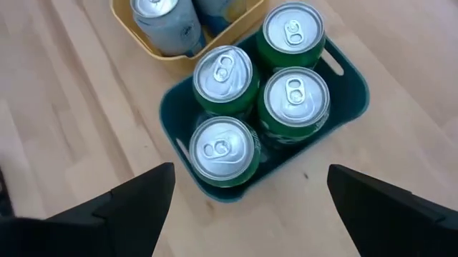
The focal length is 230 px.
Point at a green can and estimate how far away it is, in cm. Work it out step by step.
Position in the image: (250, 170)
Edges: (189, 152), (260, 152)
Span in the image = 260 - 189 = 71 px
Real span: about 6.1 cm
Depth = focal length * real span / span in the image = 230 * 6.1 / 71 = 19.8 cm
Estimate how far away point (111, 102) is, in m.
0.36
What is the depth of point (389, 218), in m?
0.07
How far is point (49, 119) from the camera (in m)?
0.36
